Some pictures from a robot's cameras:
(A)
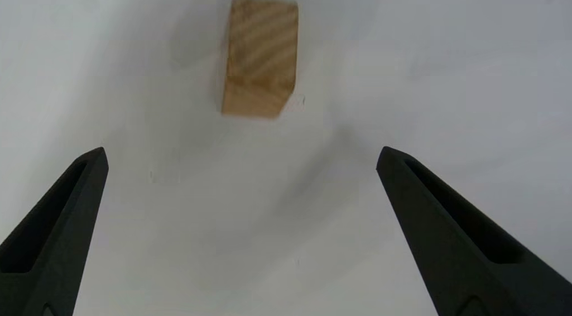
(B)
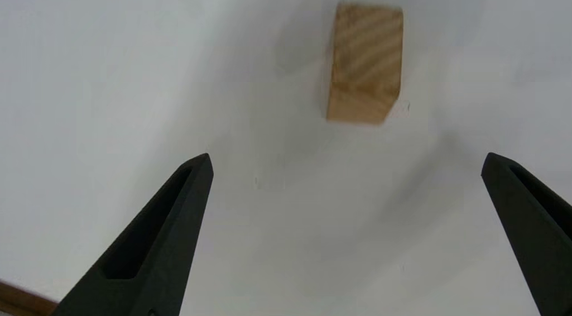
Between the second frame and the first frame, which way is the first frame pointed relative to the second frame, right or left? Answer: Right.
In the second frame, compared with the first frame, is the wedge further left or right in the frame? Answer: Right.
